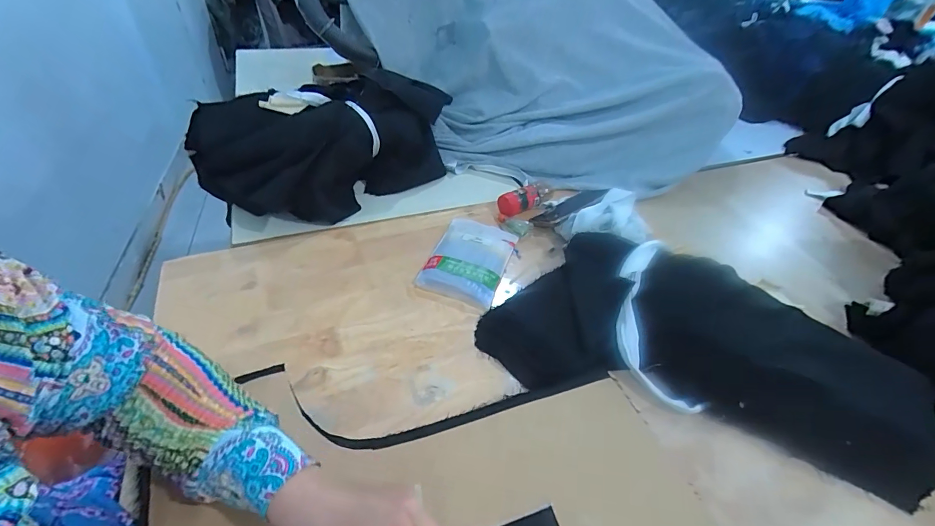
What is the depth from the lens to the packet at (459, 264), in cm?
61.9
